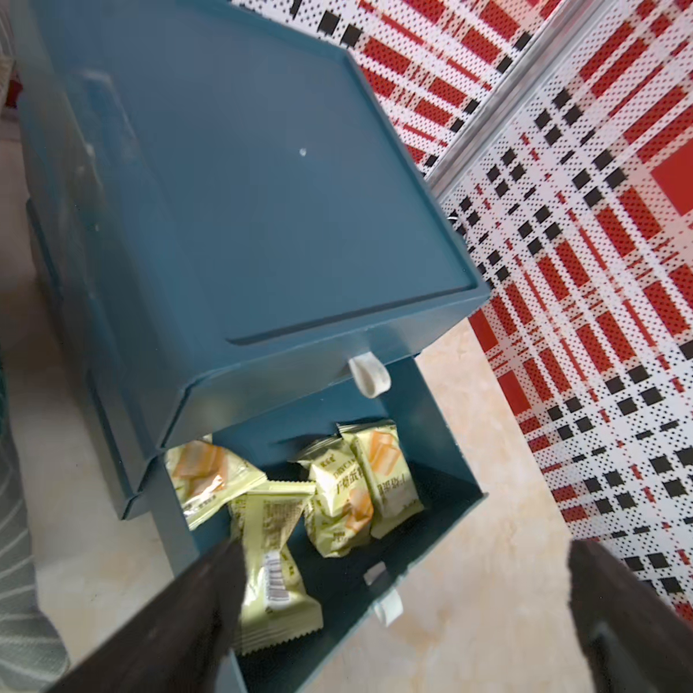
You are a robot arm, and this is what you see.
How far the fingers are from the yellow cookie packet @ (372, 439)? Roughly is fine.
Roughly 21 centimetres.

39 centimetres forward along the gripper axis — would that still leave it short of the drawer @ (276, 434)? True or false?
False.

Tell me whether the drawer @ (276, 434) is left or right of the end effector.
Left.

